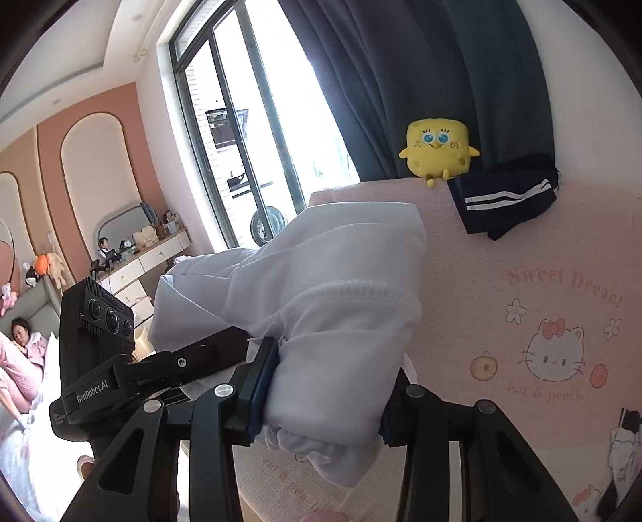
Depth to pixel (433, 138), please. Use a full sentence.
The depth of pixel (433, 138) is 492 millimeters.
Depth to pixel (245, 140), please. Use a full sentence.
The depth of pixel (245, 140) is 1176 millimeters.
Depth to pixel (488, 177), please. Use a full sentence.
The depth of pixel (488, 177) is 412 millimeters.
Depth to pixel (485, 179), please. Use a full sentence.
The depth of pixel (485, 179) is 417 millimeters.
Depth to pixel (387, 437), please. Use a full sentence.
The depth of pixel (387, 437) is 70 millimeters.
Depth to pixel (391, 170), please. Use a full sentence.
The depth of pixel (391, 170) is 645 millimeters.
